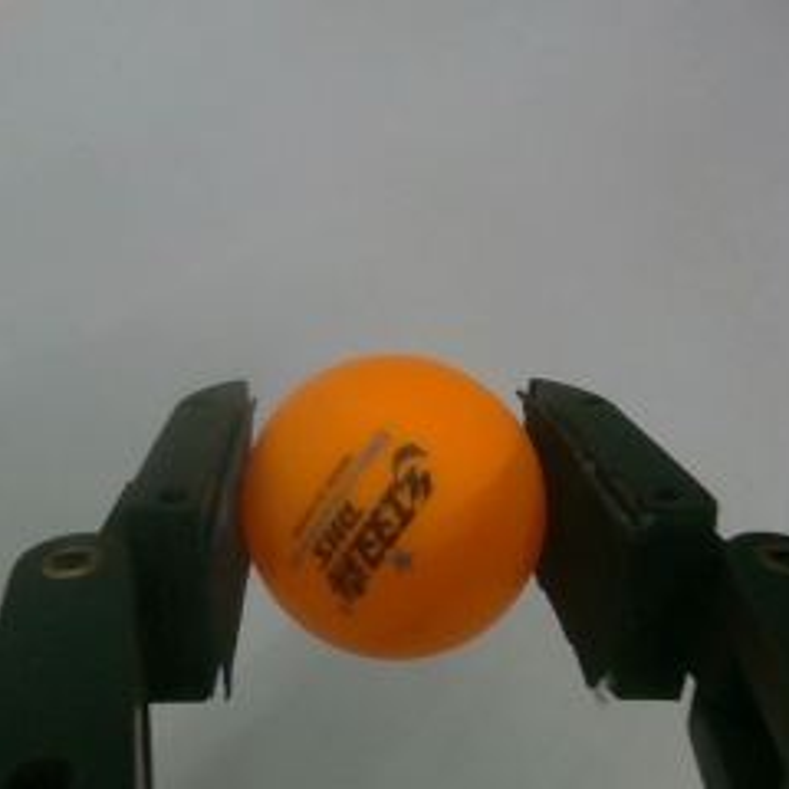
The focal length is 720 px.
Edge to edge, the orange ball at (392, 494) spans 3.6 cm.
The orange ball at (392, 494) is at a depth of 8.0 cm.
